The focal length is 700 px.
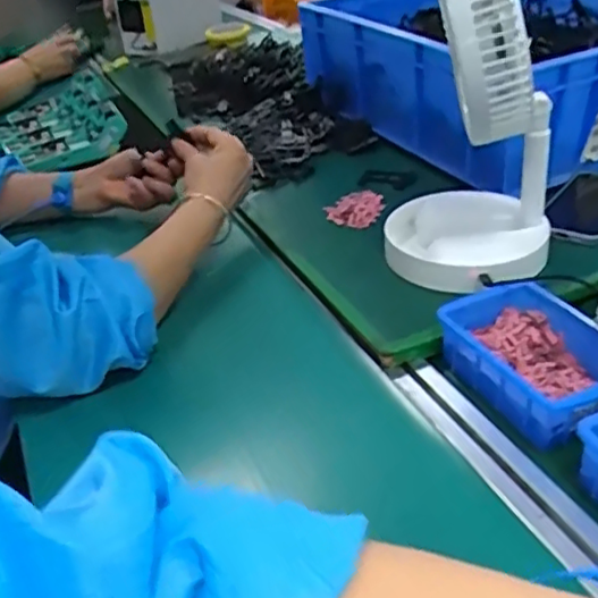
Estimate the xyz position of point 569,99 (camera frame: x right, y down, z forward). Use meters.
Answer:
(0.270, -0.200, 0.724)

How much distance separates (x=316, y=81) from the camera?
98.2cm

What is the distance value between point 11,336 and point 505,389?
38.3 centimetres

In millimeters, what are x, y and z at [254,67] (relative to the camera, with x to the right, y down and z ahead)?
(-67, -349, 1072)

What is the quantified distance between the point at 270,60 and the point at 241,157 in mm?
440

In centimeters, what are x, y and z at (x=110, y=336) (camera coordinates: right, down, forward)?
(-16.0, 3.2, 59.1)

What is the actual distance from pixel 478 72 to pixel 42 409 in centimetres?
44.8

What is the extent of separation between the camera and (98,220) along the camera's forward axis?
2.886 ft

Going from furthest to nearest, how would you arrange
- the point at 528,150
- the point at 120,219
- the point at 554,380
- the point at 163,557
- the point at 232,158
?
the point at 120,219, the point at 232,158, the point at 528,150, the point at 554,380, the point at 163,557

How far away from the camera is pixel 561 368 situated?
0.575m

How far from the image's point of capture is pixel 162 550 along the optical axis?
8.23 inches

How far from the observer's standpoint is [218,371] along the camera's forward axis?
2.413 ft

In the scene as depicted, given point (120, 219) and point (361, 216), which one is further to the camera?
point (120, 219)

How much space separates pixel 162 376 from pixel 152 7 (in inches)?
32.22

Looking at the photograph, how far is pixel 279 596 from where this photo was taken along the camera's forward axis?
0.734ft

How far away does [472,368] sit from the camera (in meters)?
0.572

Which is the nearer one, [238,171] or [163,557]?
[163,557]

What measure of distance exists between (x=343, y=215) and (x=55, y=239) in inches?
13.61

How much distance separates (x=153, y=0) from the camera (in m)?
1.226

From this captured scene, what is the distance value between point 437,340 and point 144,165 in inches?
14.86

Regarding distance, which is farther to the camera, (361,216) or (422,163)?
(422,163)

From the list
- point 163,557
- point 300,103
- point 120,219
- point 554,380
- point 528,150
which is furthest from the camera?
point 300,103

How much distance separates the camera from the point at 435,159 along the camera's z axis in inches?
35.00
